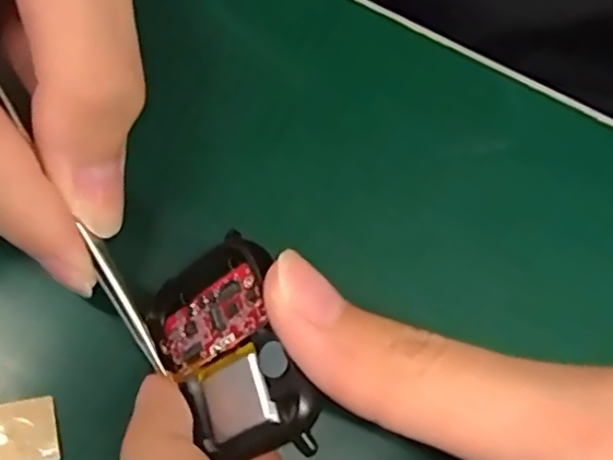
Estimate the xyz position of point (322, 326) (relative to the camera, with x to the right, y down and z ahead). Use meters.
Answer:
(0.003, 0.018, 0.117)

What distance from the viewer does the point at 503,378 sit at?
0.113 metres

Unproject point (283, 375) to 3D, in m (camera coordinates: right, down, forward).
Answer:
(-0.004, 0.028, 0.121)

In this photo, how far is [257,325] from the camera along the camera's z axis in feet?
0.425

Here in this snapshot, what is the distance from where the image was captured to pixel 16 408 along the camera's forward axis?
0.440 feet

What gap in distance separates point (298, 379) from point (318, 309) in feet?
0.045

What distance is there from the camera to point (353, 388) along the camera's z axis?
11.3cm

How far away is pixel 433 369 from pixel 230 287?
0.045 meters

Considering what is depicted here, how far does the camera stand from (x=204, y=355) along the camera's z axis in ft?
0.446

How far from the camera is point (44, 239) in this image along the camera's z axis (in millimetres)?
122

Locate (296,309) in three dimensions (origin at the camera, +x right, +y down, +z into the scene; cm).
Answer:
(-0.2, 1.5, 11.8)

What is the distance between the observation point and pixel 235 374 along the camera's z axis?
5.16 inches

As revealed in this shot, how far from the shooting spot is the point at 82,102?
0.117m

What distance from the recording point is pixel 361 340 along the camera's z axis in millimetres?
116
